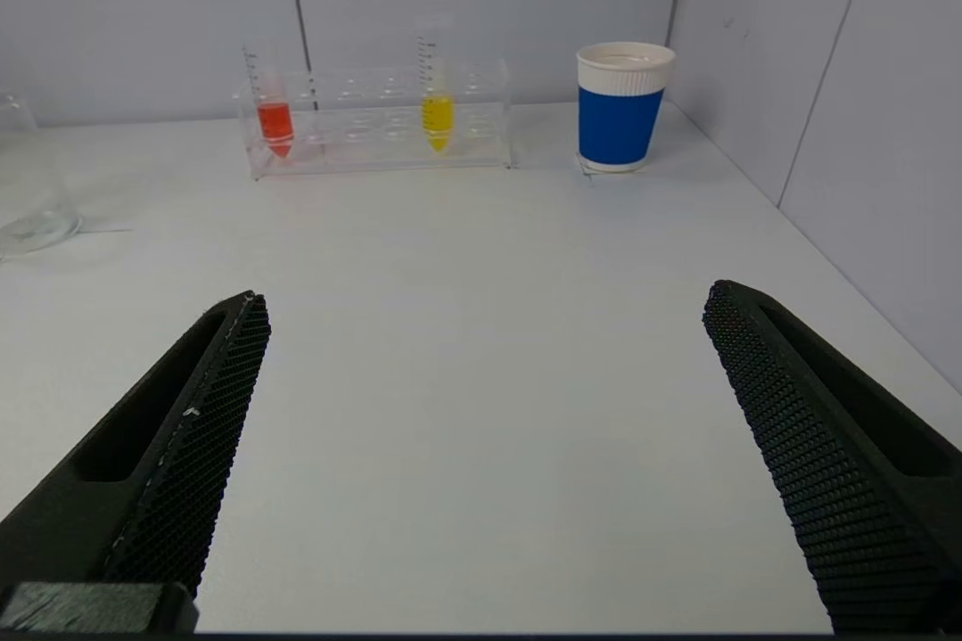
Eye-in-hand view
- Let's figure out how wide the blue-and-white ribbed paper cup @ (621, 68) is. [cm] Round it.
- I'd estimate 6 cm.
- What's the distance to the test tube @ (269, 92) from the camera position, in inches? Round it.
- It's roughly 20 in from the lens.
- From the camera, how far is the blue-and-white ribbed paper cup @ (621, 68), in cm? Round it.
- Roughly 44 cm.
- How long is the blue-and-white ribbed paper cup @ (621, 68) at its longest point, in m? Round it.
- 0.11 m or so.
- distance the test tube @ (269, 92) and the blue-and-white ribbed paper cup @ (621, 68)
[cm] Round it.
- It's about 30 cm.
